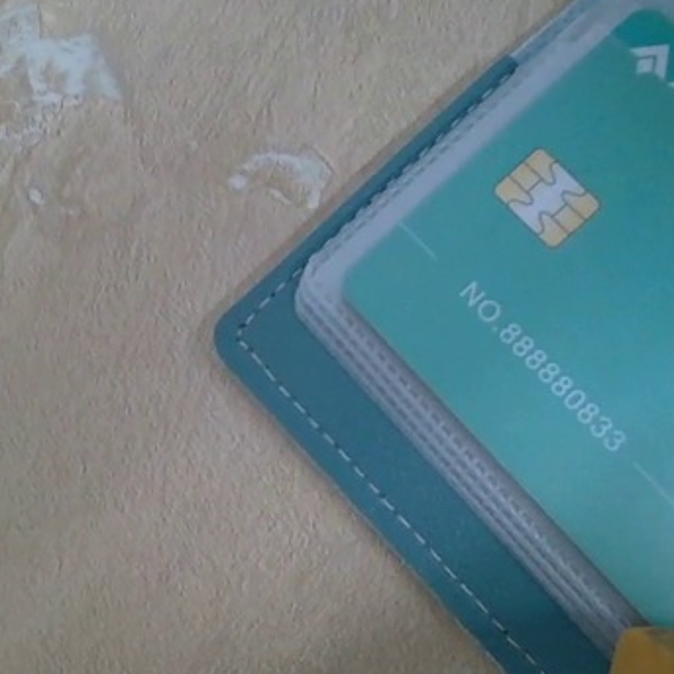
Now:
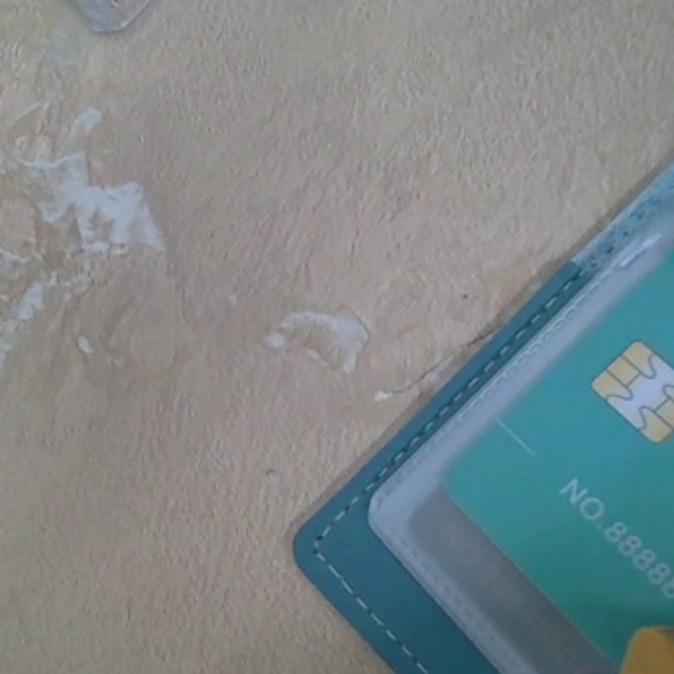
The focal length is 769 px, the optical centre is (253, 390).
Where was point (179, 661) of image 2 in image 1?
[139, 511]
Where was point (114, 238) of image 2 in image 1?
[68, 89]
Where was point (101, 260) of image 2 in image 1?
[53, 111]
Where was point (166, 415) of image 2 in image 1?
[123, 262]
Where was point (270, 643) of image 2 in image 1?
[236, 485]
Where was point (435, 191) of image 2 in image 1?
[395, 34]
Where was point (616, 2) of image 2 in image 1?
out of view
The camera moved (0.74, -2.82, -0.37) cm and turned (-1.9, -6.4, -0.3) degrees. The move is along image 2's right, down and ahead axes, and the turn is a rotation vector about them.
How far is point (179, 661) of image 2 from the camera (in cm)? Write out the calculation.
Match in image 1: (139, 511)
Lens distortion: small
Without the rotation = (139, 511) rotated by (1.9, 6.4, 0.3) degrees = (225, 484)
Shift in y = 484 - 661 = -177 px
Pixels from centre = 484 - 390 = 94 px
Depth = (focal length * move down - pixels from centre * move ahead) / shift = (769 * (-2.82) - 94 * (-0.37)) / (-177) = (-2168.58 - (-34.78)) / (-177) = -2133.8 / (-177) = 12.1 cm
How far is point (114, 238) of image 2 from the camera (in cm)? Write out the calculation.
Match in image 1: (68, 89)
Lens distortion: small
Without the rotation = (68, 89) rotated by (1.9, 6.4, 0.3) degrees = (157, 65)
Shift in y = 65 - 238 = -173 px
Pixels from centre = 65 - 390 = -325 px
Depth = (focal length * move down - pixels from centre * move ahead) / shift = (769 * (-2.82) - (-325) * (-0.37)) / (-173) = (-2168.58 - 120.25) / (-173) = -2288.83 / (-173) = 13.2 cm
